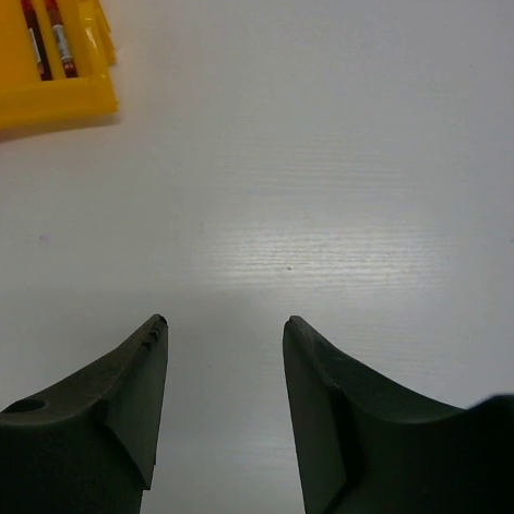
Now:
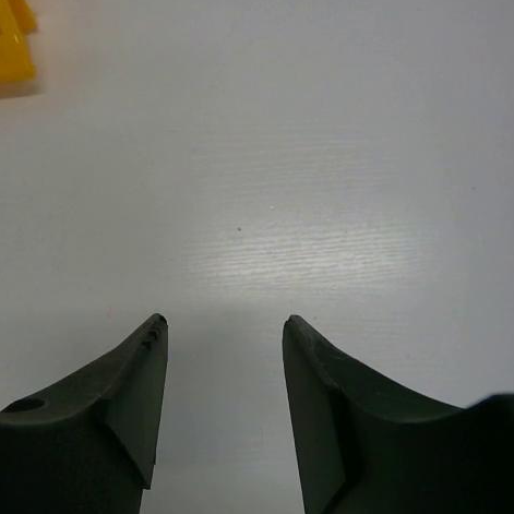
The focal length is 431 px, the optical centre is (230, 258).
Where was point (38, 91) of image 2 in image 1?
[117, 121]
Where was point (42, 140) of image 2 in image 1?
[118, 170]
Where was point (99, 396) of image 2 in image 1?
on the gripper
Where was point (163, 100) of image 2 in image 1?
[233, 137]
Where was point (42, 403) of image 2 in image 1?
on the gripper
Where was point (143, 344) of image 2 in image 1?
on the gripper
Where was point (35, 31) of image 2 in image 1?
[113, 64]
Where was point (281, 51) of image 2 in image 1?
[347, 92]
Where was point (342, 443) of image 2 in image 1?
on the gripper
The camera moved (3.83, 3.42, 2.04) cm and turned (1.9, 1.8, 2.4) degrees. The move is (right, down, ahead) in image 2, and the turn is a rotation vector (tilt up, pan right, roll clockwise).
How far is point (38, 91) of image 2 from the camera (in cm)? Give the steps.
Match in image 1: (117, 121)
Lens distortion: small
Without the rotation = (117, 121) rotated by (-1.9, -1.8, -2.4) degrees = (98, 141)
Parallax in x = 98 - 38 = 60 px
Pixels from centre = 98 - 230 = -132 px
Depth = (focal length * move right - pixels from centre * move ahead) / parallax = (431 * 3.83 - (-132) * 2.04) / 60 = (1650.73 - (-269.28)) / 60 = 1920.01 / 60 = 32.0 cm
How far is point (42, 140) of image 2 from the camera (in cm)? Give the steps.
Match in image 1: (118, 170)
Lens distortion: small
Without the rotation = (118, 170) rotated by (-1.9, -1.8, -2.4) degrees = (101, 189)
Parallax in x = 101 - 42 = 59 px
Pixels from centre = 101 - 230 = -129 px
Depth = (focal length * move right - pixels from centre * move ahead) / parallax = (431 * 3.83 - (-129) * 2.04) / 59 = (1650.73 - (-263.16)) / 59 = 1913.89 / 59 = 32.4 cm
